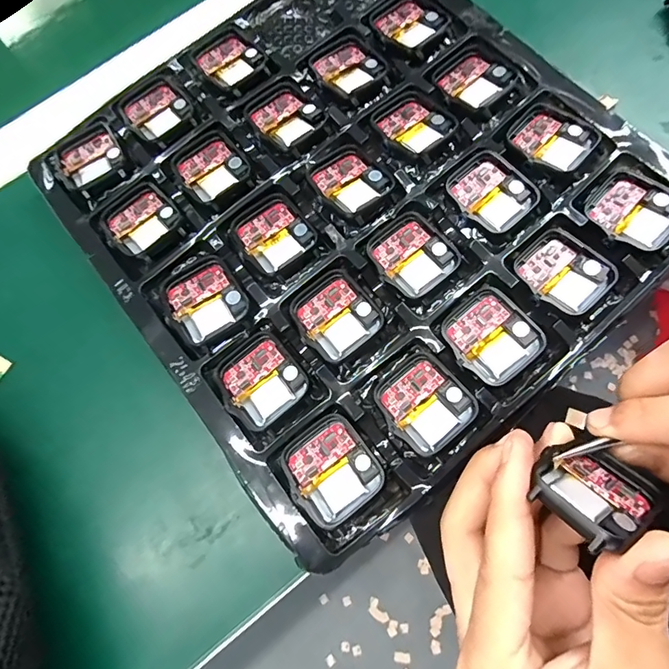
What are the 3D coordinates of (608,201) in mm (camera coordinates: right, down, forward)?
(144, -70, 210)

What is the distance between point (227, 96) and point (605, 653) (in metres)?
0.312

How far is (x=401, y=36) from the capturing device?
0.251 m

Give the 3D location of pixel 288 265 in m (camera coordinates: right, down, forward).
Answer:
(-0.022, -0.037, 0.228)

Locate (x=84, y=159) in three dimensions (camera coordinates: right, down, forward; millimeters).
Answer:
(-144, -104, 264)

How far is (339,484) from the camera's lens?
19.9 cm

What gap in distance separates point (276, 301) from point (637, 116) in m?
0.246

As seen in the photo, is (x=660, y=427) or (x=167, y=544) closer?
(x=660, y=427)

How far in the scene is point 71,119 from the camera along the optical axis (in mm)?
459

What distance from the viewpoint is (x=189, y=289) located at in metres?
0.231

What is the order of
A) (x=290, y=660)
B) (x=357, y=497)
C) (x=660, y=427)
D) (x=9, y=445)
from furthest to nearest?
(x=290, y=660) > (x=9, y=445) > (x=357, y=497) > (x=660, y=427)

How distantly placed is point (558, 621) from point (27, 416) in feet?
0.912

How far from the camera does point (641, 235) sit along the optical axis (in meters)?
0.201

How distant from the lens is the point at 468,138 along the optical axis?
0.752 feet

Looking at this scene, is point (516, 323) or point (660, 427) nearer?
point (660, 427)

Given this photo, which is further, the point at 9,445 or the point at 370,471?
the point at 9,445

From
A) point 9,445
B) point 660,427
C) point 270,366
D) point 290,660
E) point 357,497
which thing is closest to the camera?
point 660,427

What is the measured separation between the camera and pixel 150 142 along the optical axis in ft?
0.851

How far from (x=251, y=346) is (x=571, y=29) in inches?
11.13

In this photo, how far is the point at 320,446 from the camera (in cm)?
20.6

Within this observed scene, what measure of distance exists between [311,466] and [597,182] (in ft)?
0.687

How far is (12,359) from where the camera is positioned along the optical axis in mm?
268

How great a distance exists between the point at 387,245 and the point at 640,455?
0.146 m
